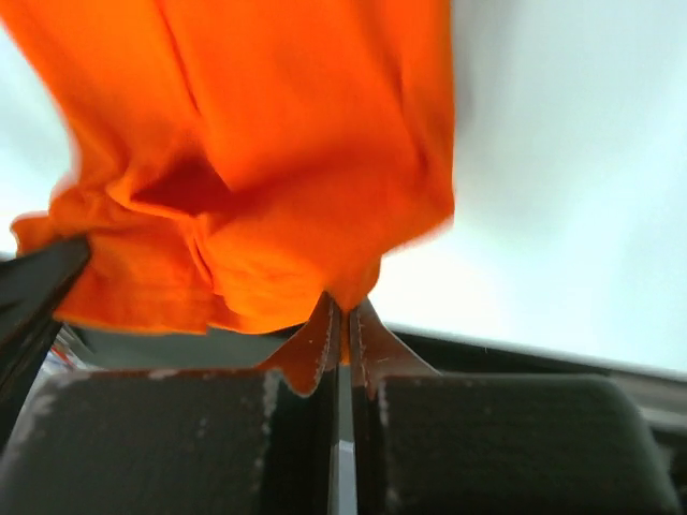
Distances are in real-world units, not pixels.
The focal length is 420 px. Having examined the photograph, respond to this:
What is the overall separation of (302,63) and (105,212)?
0.141 m

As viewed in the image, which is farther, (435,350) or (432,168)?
(435,350)

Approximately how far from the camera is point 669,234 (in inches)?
6.65

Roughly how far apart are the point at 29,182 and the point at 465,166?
1.158 feet

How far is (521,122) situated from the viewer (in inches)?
6.45

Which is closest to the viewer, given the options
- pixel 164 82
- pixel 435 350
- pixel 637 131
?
pixel 637 131

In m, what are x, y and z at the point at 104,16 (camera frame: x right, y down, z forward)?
(-0.114, -0.111, 0.181)

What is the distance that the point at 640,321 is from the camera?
0.656ft

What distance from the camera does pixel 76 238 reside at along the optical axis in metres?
0.216

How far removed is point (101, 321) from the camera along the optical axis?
0.207 m

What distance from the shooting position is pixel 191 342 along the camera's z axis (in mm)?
350

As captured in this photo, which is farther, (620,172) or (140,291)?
(140,291)

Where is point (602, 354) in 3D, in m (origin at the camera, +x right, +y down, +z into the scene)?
(0.142, 0.055, 0.221)

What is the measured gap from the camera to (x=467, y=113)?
6.66 inches

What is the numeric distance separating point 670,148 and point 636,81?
0.031 metres

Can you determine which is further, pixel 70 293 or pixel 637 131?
pixel 70 293

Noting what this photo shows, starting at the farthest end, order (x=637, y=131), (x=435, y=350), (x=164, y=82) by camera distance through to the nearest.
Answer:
(x=435, y=350) > (x=164, y=82) > (x=637, y=131)

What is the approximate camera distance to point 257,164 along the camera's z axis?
19.3 cm

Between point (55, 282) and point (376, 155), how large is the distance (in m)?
0.169

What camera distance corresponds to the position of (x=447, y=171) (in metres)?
0.172

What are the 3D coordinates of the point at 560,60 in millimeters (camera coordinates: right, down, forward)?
(78, -72, 146)

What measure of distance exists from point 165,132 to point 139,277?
3.09 inches

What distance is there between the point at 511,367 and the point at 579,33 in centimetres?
18.9
